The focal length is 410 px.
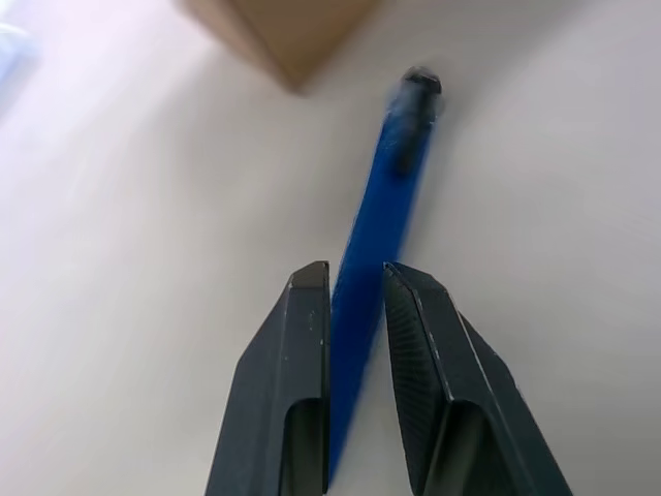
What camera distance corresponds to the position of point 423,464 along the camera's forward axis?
0.214 ft

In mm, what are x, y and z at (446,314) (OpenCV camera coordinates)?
(21, 11, 72)

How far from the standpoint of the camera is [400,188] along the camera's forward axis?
11.2 centimetres

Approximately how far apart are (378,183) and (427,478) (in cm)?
7.2

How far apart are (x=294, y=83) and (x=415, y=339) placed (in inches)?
4.73

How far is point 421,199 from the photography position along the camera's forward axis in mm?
121

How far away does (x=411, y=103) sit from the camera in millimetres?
121

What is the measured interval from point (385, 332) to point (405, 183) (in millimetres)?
41

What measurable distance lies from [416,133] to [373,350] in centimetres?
6.3

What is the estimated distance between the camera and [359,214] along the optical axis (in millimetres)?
110

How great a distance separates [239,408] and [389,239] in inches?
2.45

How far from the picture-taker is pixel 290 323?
2.69 inches

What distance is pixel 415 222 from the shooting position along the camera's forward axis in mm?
118

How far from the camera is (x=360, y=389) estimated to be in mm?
93

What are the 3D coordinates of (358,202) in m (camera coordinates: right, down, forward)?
(0.008, -0.013, 0.114)

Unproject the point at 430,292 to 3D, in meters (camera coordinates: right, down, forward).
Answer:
(0.019, 0.008, 0.076)

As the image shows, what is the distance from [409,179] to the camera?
115 millimetres

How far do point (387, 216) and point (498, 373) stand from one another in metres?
0.05
